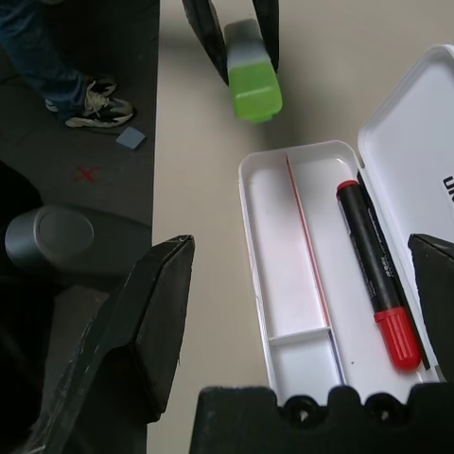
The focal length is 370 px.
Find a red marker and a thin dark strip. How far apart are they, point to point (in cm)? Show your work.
Red marker: at (379, 273), depth ~ 21.6 cm
Thin dark strip: at (412, 324), depth ~ 20.3 cm
Gap across the image ~ 3.0 cm
Depth gap = 21.6 - 20.3 = 1.3 cm
Distance = sqrt(gap across the image**2 + depth gap**2) = sqrt(3.0**2 + 1.3**2) = 3.3 cm
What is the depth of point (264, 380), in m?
0.209
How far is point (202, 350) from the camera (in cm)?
22.0
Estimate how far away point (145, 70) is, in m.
1.425
